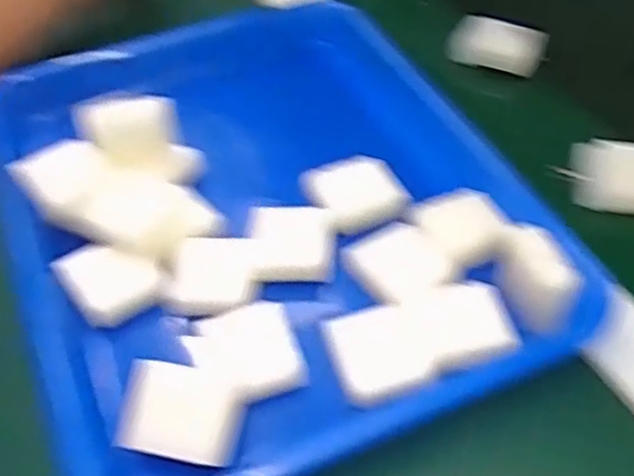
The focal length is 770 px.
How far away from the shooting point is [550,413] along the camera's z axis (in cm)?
32.9

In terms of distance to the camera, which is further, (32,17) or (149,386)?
(32,17)

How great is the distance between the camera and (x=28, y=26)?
539 millimetres

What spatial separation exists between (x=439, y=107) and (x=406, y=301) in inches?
5.47

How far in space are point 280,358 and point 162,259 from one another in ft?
0.285

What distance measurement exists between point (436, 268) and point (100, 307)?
162mm

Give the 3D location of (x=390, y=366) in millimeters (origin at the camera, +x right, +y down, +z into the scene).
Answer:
(33, 57, 343)

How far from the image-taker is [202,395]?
33.0 cm

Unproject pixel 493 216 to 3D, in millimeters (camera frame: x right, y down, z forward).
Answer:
(91, -11, 392)

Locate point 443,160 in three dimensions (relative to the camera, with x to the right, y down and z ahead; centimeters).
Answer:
(7.4, -4.5, 44.8)

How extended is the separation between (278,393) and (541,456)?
0.117 m

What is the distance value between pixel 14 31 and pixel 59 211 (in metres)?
0.177

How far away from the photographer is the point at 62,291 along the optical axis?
0.389 meters

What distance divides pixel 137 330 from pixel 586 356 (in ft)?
0.697

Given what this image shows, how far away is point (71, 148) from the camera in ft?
1.408

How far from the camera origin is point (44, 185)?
16.39 inches

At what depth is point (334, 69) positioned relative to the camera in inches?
20.84

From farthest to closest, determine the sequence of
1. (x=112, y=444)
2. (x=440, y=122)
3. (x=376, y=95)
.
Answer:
(x=376, y=95) → (x=440, y=122) → (x=112, y=444)

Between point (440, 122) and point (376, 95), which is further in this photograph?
point (376, 95)

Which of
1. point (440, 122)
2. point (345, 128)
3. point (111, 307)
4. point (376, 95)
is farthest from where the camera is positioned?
point (345, 128)

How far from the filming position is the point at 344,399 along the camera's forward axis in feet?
1.103

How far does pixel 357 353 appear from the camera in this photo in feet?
1.141

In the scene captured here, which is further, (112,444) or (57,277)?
(57,277)
